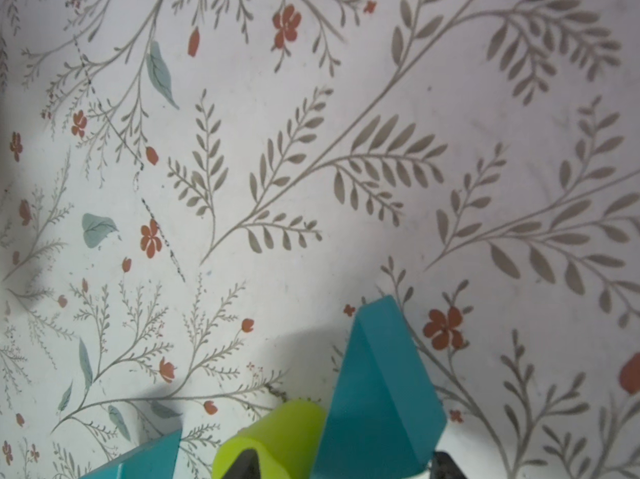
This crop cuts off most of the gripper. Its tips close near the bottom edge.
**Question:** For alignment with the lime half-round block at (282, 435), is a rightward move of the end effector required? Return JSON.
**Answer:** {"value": false}

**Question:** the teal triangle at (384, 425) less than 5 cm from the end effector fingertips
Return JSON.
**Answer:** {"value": true}

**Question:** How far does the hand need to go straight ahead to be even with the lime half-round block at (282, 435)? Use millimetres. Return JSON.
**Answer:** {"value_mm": 15}

